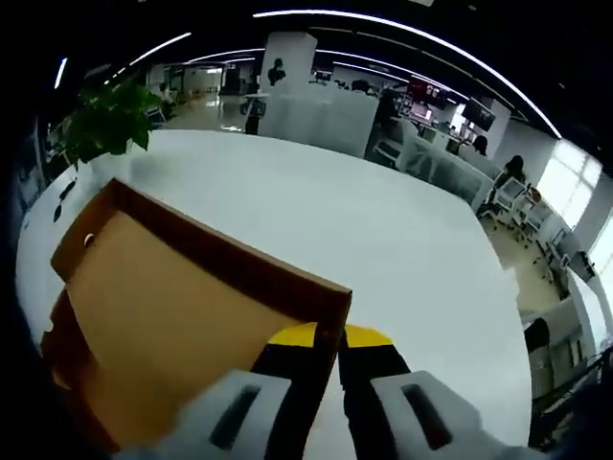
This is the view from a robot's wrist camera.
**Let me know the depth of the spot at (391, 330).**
Somewhere near 245mm.

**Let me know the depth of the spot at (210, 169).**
Somewhere near 474mm.

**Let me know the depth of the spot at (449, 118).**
Somewhere near 2276mm.

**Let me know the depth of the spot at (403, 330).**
Somewhere near 246mm.

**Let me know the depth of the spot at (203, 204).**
Somewhere near 363mm.

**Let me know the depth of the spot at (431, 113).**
Somewhere near 2362mm.

